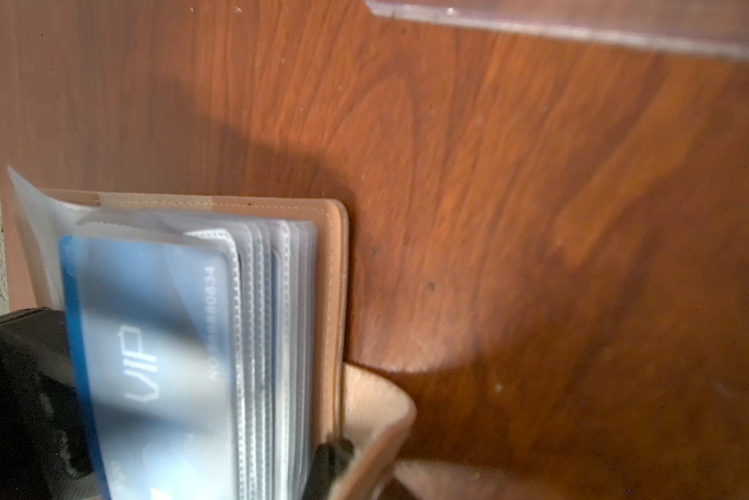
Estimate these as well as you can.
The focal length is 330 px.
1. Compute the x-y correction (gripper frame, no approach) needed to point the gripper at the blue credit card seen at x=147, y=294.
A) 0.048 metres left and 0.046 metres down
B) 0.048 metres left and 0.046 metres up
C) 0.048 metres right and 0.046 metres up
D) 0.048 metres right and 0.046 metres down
B
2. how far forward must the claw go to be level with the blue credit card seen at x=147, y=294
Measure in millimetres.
10 millimetres.
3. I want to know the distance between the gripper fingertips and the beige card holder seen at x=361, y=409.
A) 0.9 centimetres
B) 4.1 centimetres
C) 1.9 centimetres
C
